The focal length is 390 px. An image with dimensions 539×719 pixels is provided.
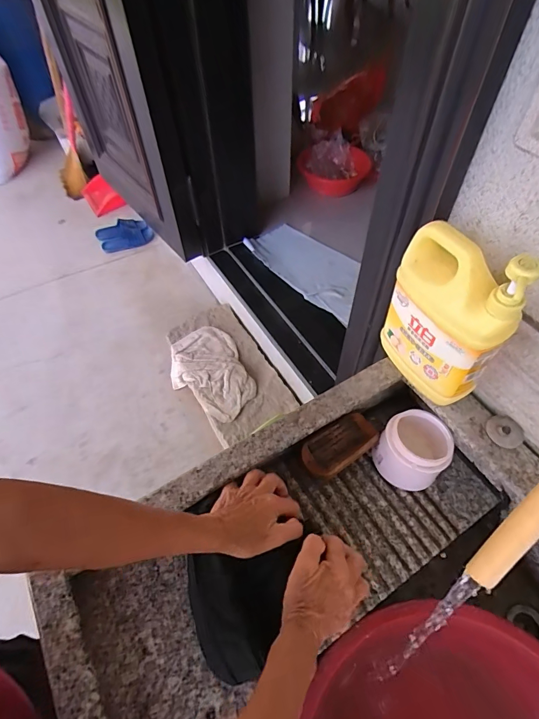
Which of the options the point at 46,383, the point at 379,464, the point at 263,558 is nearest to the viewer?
the point at 263,558

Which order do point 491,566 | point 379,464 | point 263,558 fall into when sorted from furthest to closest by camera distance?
point 379,464 → point 263,558 → point 491,566

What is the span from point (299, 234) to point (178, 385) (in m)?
0.734

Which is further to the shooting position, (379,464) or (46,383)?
(46,383)

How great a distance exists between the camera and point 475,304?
0.404m

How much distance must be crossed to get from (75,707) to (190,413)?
1005 millimetres

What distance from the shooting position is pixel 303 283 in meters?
1.388

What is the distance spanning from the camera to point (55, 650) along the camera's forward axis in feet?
1.273

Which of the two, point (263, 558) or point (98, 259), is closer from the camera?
point (263, 558)

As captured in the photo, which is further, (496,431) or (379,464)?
(379,464)

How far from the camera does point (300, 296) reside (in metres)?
1.359

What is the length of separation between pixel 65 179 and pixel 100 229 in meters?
0.567

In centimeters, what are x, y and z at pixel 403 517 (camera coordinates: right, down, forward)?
(18.8, 22.1, 54.2)

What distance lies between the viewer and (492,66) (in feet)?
1.143

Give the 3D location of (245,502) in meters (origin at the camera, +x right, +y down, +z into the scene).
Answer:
(-0.026, 0.161, 0.441)

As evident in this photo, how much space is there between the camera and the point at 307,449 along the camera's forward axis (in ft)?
1.838

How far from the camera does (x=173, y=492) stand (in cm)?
47.8

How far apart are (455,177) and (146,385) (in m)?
1.235

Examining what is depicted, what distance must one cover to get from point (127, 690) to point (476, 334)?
0.508 m

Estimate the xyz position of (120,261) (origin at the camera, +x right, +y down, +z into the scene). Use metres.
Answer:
(-0.706, -0.468, 1.887)

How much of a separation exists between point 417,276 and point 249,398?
0.883m

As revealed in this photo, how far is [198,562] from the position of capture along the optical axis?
0.405 metres

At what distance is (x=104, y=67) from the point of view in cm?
121.5
